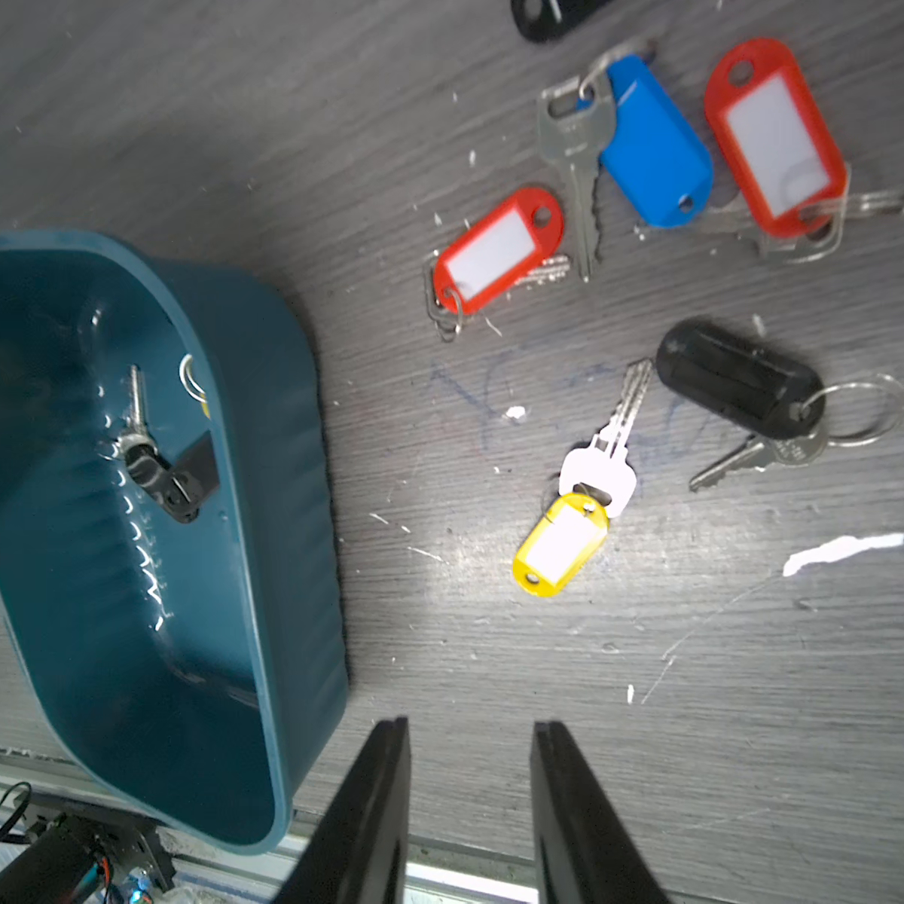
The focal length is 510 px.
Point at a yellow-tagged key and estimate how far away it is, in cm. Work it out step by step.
Position in the image: (568, 535)
Endpoints: (536, 526), (584, 564)
Size in pixels = √((584 - 536)² + (564 - 526)²) = 61 px
True size ≈ 2.3 cm
Distance = focal length × true size / size in pixels = 510 × 2.3 / 61 = 19.2 cm
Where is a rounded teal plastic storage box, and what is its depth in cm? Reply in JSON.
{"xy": [176, 626], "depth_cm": 29.4}
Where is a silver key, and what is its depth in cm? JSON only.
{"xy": [573, 136], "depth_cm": 15.3}
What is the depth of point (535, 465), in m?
0.193
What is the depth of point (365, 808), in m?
0.070
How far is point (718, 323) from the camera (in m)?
0.155
